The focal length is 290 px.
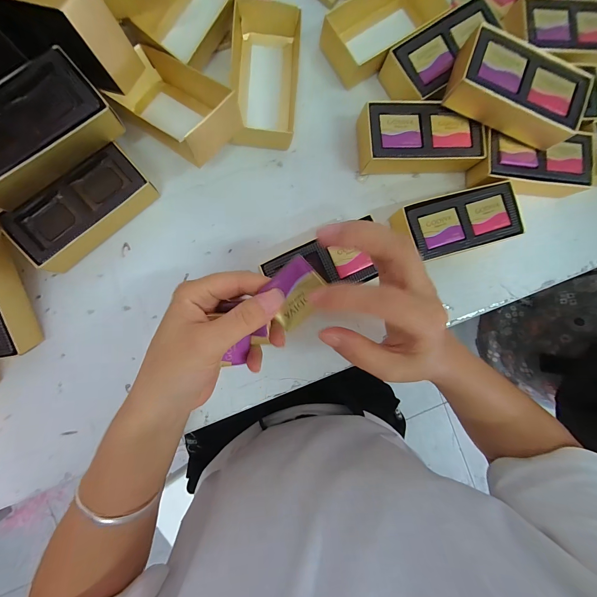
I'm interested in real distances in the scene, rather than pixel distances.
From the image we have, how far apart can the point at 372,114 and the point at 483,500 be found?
1.118ft

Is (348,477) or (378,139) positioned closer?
(348,477)

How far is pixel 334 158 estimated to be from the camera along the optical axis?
29.7 cm

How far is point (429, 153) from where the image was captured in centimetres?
28.4

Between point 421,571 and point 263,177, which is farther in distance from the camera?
point 263,177

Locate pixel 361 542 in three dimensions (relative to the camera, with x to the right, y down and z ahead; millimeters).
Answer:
(42, 163, 189)

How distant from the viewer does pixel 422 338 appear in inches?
6.33

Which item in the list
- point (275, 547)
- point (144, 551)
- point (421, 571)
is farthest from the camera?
point (144, 551)

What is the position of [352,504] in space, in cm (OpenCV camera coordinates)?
(4.1, 15.7, 21.7)

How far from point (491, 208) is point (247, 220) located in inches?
9.32

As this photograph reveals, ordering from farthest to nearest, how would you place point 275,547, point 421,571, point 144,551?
point 144,551, point 275,547, point 421,571

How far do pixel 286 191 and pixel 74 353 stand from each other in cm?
25.3

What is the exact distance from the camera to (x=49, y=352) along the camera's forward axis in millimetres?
253

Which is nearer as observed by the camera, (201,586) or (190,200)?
(201,586)

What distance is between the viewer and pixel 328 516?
210 mm

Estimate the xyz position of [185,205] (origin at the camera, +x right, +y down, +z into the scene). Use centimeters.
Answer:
(-10.9, -8.9, 27.5)

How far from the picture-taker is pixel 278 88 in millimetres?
292

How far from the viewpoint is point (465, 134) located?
28.6 cm

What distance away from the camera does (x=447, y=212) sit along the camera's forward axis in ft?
0.914

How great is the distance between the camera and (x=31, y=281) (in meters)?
0.250

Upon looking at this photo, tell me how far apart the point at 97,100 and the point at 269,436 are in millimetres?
356

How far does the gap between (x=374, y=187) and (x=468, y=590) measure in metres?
0.313

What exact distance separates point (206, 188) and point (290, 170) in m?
0.085
